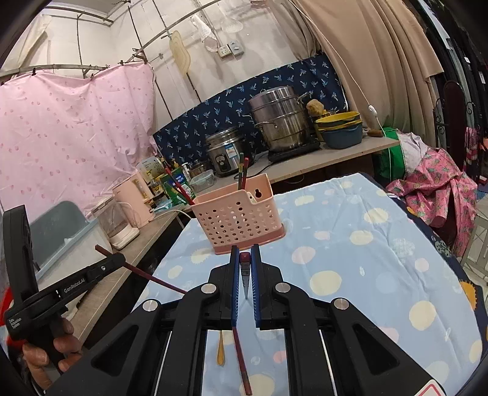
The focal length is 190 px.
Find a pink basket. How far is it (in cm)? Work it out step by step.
Position in the image: (229, 219)
Endpoints: (203, 229), (275, 204)
Size in the image = sqrt((275 - 203)**2 + (229 - 204)**2) = 76 px
Real size ~ 17.8 cm
Depth = focal length * real size / size in the image = 190 * 17.8 / 76 = 44.5 cm
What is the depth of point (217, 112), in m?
1.201
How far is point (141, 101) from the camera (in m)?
1.137
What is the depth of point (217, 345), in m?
0.237
